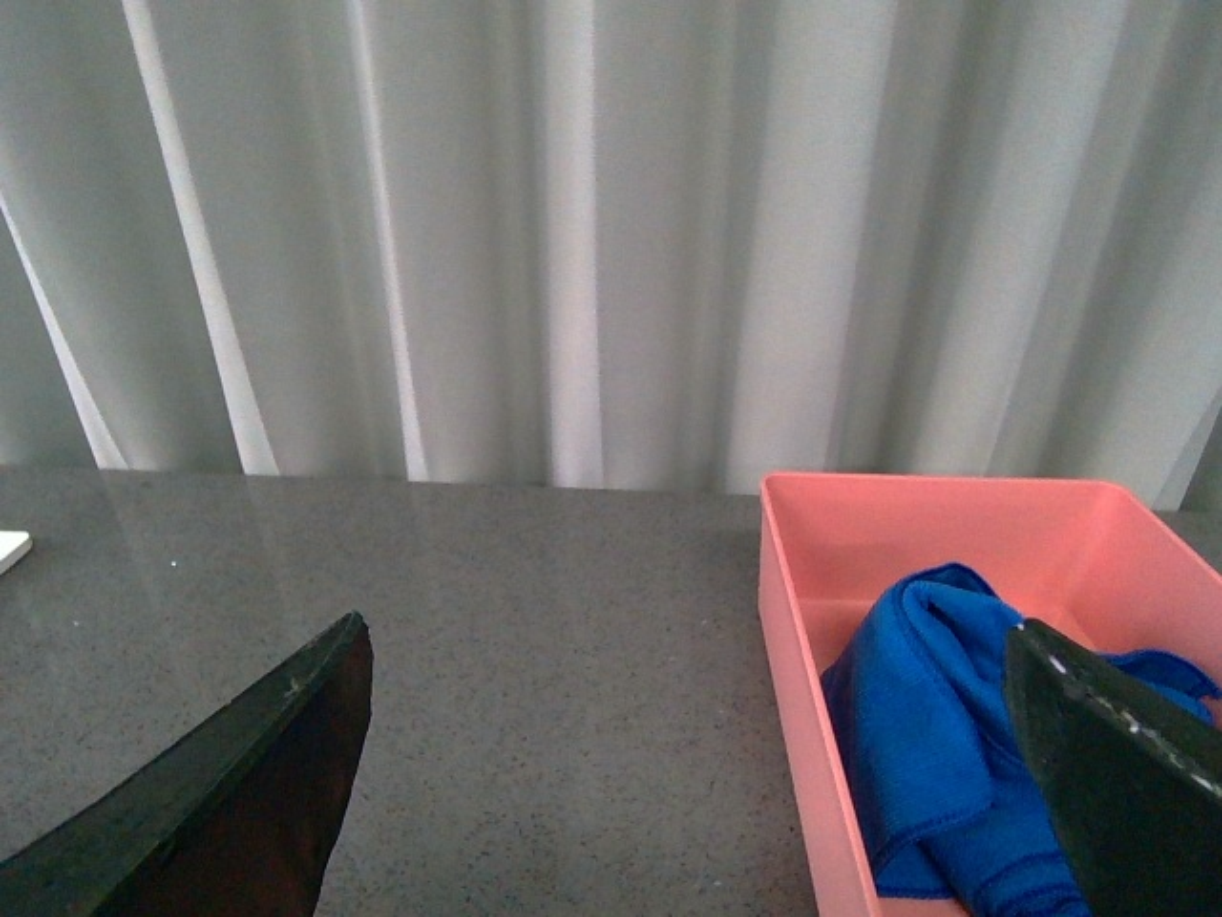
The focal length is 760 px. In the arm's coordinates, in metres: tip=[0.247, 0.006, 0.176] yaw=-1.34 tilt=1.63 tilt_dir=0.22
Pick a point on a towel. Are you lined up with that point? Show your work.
Towel: at (940, 734)
Going straight down, the gripper lands: below the image
Gap right in the image ~ 0.143 m
Gap up in the image ~ 0.182 m
Image right, in the arm's axes = (cos(yaw), sin(yaw)) = (cos(-1.34), sin(-1.34)) = (0.229, -0.973)
Image up, in the arm's axes = (-sin(yaw), cos(yaw)) = (0.973, 0.229)
Move = gap right * image right + gap up * image up = 0.143 * (0.229, -0.973) + 0.182 * (0.973, 0.229) = (0.210, -0.097) m
New position = tip + move = (0.247, 0.006) + (0.210, -0.097) = (0.457, -0.091) m
Distance to move = sqrt(0.210**2 + (-0.097)**2) = 0.231 m
Lined up (within 0.02 m)? 0.231 >= 0.02, so no
